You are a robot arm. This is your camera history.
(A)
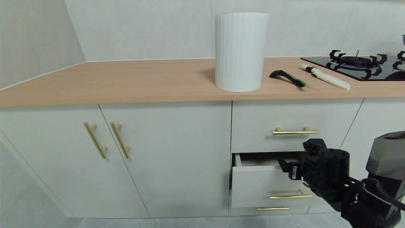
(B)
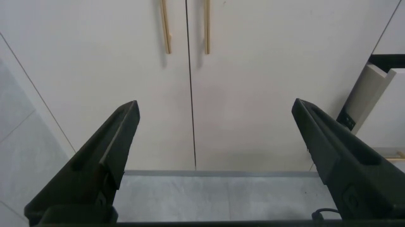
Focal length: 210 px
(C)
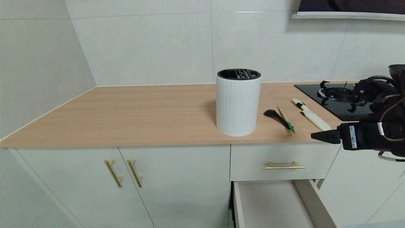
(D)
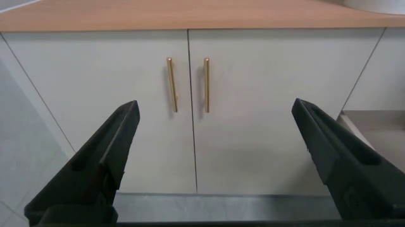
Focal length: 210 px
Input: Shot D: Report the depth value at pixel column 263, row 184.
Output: about 809 millimetres
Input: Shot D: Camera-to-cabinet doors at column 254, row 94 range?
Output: about 519 millimetres
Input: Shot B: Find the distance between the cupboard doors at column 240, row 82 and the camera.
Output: about 501 millimetres
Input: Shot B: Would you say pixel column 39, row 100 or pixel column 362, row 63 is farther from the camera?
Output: pixel column 39, row 100
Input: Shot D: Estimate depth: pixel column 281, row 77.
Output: about 485 millimetres
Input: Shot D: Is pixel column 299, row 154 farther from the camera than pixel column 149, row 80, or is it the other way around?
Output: pixel column 299, row 154
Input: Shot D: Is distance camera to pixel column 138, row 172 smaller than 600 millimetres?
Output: nope
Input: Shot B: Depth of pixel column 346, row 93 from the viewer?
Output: about 522 millimetres
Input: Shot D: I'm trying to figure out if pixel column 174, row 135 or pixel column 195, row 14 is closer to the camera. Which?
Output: pixel column 195, row 14
